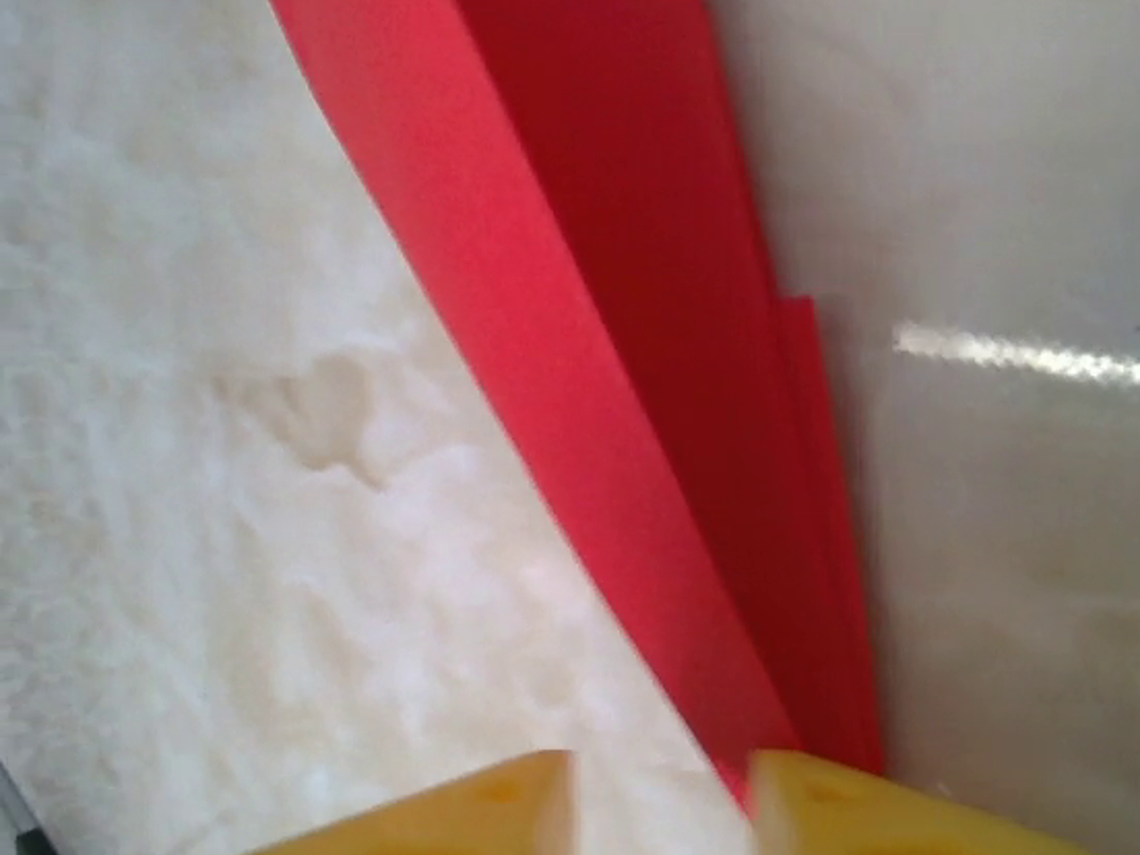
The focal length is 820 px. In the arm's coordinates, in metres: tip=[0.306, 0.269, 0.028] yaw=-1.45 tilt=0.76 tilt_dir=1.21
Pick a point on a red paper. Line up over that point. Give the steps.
Red paper: at (533, 127)
Where the gripper would land: (703, 766)
Gap right in the picture ≈ -0.004 m
Gap up in the picture ≈ 0.070 m
Picture right, in the arm's axes = (cos(yaw), sin(yaw)) = (cos(-1.45), sin(-1.45)) = (0.121, -0.993)
Picture up, in the arm's axes = (-sin(yaw), cos(yaw)) = (0.993, 0.121)
Move = gap right × picture right + gap up × picture up = -0.004 × (0.121, -0.993) + 0.070 × (0.993, 0.121) = (0.069, 0.012) m
New position = tip + move = (0.306, 0.269) + (0.069, 0.012) = (0.375, 0.281) m
Length of the move = √(0.069² + 0.012²) = 0.070 m
Lined up before the move (within 0.02 m)? 0.070 ≥ 0.02, so no
